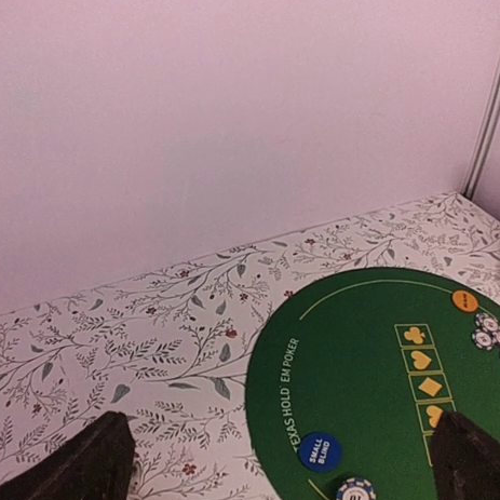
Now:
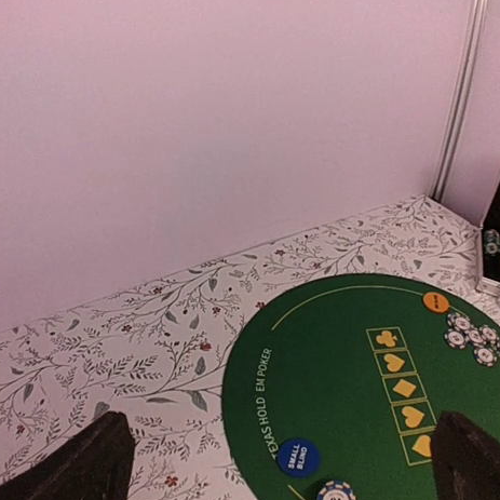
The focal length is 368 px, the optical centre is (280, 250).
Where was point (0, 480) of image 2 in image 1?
[13, 459]
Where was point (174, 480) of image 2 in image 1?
[192, 468]
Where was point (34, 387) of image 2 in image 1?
[53, 366]
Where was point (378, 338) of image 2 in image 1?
[406, 334]
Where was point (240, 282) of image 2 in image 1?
[269, 269]
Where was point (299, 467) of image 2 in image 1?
[321, 461]
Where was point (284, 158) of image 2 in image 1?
[320, 145]
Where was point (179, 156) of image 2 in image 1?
[214, 138]
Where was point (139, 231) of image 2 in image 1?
[169, 213]
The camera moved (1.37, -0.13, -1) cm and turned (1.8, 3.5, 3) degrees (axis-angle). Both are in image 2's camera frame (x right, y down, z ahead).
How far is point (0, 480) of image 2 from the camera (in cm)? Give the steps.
Match in image 1: (13, 459)
Lens distortion: too large to triangulate
Estimated depth ≈ 28.9 cm
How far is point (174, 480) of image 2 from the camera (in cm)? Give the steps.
Match in image 1: (192, 468)
Lens distortion: too large to triangulate
Estimated depth ≈ 34.1 cm
